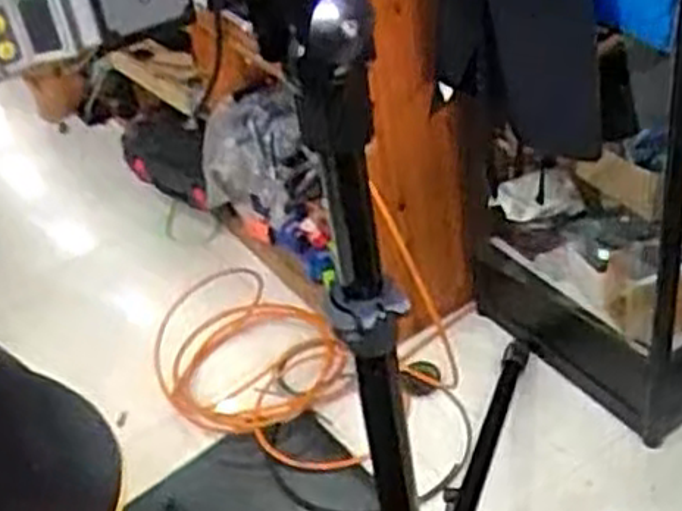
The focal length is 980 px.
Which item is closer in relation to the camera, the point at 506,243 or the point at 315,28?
the point at 315,28

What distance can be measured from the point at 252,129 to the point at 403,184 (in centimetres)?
34.5

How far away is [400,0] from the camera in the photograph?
157.9 centimetres

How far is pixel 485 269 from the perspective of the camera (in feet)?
6.465

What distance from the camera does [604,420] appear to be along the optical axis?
1817 mm

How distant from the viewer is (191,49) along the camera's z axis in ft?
6.865

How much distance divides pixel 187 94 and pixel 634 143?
3.441ft

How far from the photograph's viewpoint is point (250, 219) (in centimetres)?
229.1

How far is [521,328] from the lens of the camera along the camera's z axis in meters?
1.956

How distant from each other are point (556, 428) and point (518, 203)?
42.6 cm

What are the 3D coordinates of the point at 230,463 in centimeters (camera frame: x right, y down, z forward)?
(-21.0, 39.9, 191.8)

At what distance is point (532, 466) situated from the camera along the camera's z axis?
1.748 metres

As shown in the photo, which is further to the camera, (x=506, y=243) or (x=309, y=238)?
(x=309, y=238)

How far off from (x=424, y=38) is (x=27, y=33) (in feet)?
3.684

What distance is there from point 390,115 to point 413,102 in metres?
0.049

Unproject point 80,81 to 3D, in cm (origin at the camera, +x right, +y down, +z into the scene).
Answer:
(-71.1, -48.0, 281.1)

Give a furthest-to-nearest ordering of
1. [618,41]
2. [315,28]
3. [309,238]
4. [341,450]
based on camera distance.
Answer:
[309,238] > [341,450] > [618,41] > [315,28]

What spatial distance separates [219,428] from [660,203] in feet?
3.150

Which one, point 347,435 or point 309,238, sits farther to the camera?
point 309,238

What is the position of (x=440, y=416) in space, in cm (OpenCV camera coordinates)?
(18.8, 30.4, 184.4)

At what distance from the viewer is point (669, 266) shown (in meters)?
1.700

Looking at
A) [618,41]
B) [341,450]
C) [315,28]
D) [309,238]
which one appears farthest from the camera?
[309,238]

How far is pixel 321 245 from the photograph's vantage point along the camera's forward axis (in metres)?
2.118
